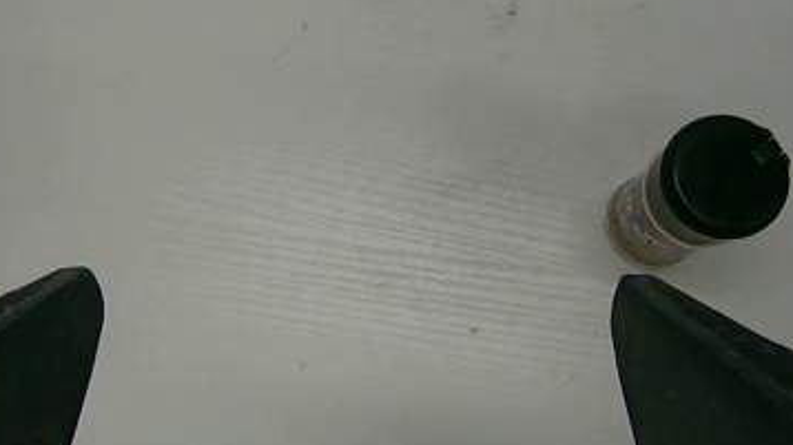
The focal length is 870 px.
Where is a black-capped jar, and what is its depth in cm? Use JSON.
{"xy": [714, 187], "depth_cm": 27.0}
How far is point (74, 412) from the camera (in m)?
0.137
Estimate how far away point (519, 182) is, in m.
0.380
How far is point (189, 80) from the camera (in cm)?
39.8
